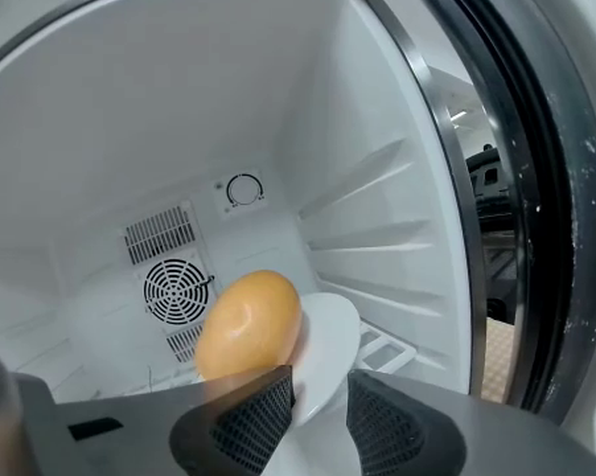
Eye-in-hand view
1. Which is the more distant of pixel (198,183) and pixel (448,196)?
Pixel (198,183)
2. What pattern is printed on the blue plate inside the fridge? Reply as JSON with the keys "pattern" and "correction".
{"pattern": null, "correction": "The plate is white, not blue, and no printed pattern is visible on it."}
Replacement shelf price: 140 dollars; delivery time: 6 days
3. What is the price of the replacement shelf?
140 dollars
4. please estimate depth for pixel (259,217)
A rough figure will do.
26 centimeters
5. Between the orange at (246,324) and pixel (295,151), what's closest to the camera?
The orange at (246,324)
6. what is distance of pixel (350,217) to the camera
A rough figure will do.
15 centimeters
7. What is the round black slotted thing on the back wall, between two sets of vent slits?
A fan grille
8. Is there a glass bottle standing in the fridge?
No, none is visible.
